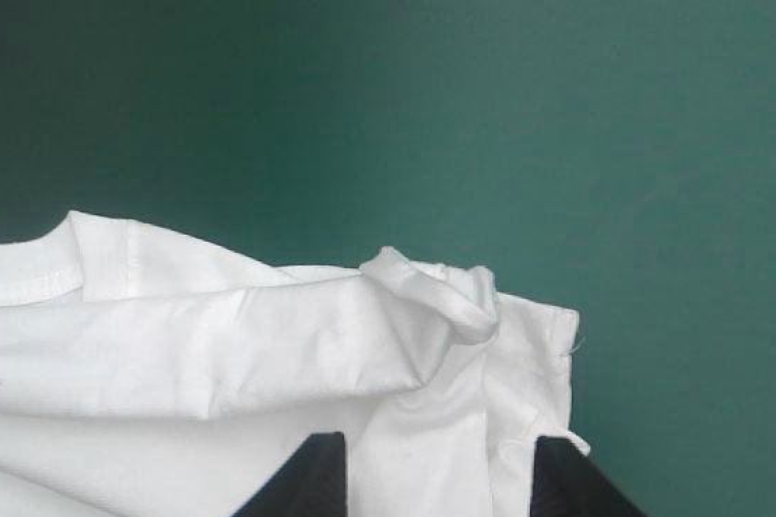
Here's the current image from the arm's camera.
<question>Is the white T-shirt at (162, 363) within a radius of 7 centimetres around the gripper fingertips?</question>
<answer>no</answer>
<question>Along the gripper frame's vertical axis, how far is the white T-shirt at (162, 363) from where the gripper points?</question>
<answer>3.1 centimetres down</answer>
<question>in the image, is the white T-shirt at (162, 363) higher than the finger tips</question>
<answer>yes</answer>
